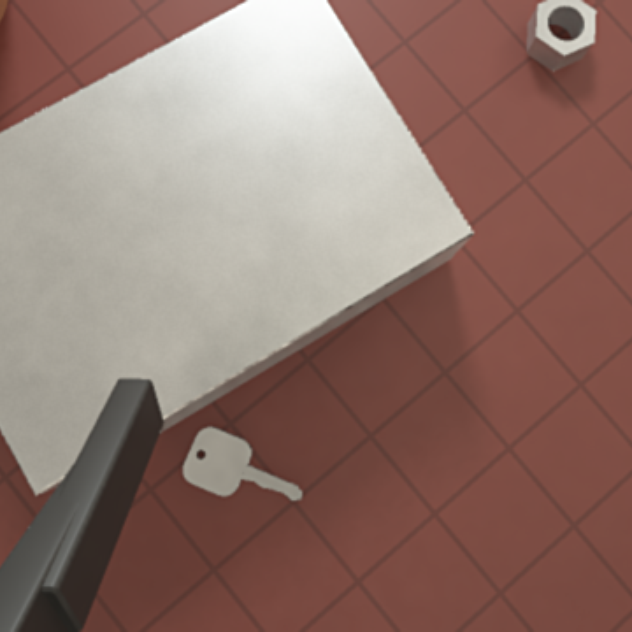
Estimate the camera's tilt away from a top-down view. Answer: 6°
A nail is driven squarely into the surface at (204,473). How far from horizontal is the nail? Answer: 90°
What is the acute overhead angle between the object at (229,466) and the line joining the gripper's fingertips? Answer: 22°
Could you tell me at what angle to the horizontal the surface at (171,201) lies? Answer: 0°
